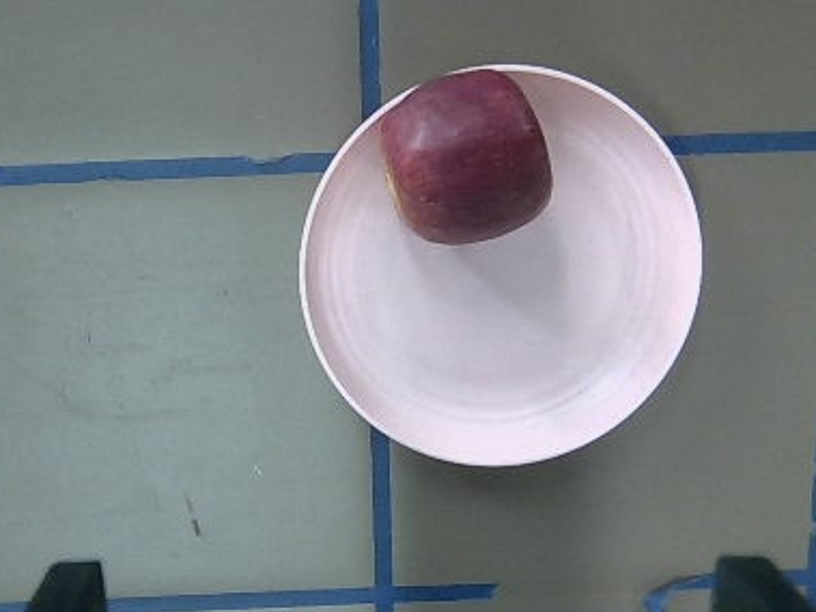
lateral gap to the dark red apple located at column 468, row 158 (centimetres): right 4
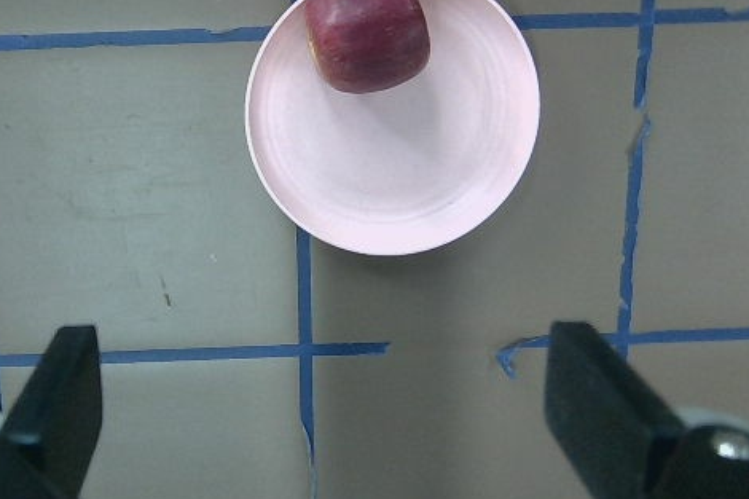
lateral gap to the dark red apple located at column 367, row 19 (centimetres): right 4
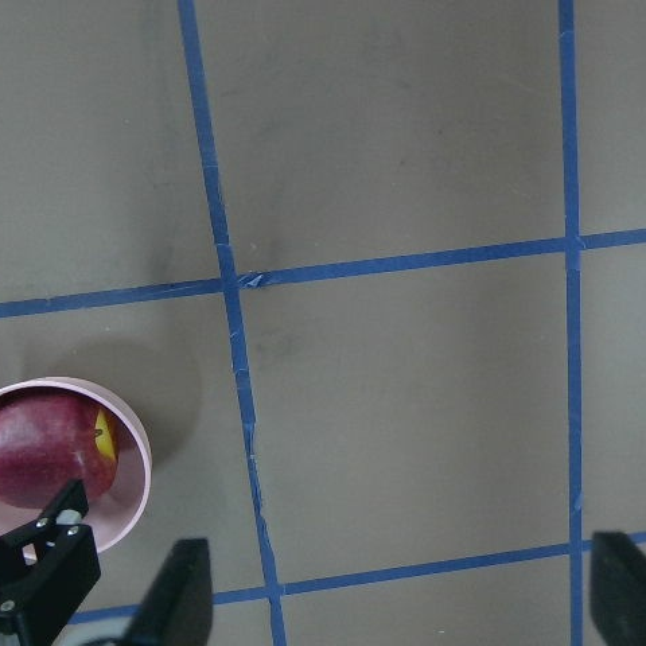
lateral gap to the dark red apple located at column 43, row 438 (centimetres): left 19
